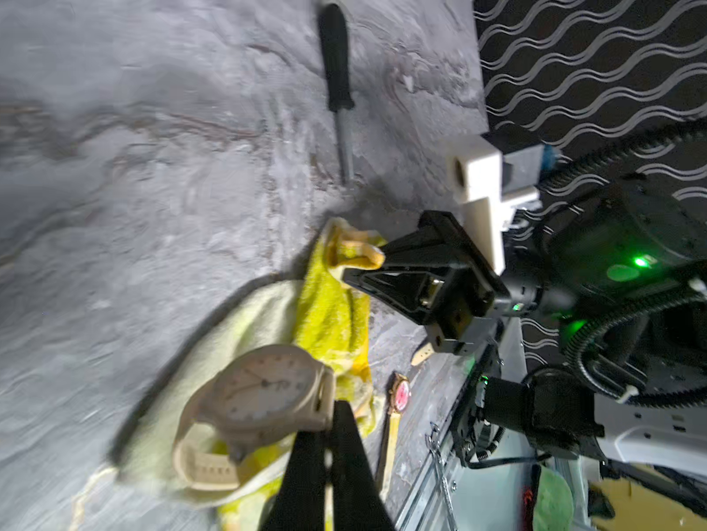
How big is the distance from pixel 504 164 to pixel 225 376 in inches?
6.86

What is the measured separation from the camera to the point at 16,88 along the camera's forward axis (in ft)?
0.355

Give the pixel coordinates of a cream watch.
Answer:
[268,390]

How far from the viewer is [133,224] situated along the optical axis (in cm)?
14.0

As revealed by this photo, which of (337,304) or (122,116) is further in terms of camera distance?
(337,304)

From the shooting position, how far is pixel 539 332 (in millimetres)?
686

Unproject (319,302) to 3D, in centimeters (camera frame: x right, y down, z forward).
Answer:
(-2.5, 2.3, 20.8)

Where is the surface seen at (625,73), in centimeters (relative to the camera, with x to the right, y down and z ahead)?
(43.4, -28.8, 49.1)

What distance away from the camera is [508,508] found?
1.997 feet

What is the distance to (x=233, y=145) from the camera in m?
0.181

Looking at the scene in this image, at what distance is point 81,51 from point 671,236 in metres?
0.337

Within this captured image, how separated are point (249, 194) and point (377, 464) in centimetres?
26.1

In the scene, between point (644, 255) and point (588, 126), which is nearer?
point (644, 255)

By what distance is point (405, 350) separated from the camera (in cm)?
33.7

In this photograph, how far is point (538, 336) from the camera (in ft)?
2.263

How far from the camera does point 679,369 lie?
9.59 inches

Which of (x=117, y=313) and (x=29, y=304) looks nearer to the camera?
(x=29, y=304)

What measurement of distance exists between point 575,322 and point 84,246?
332 mm
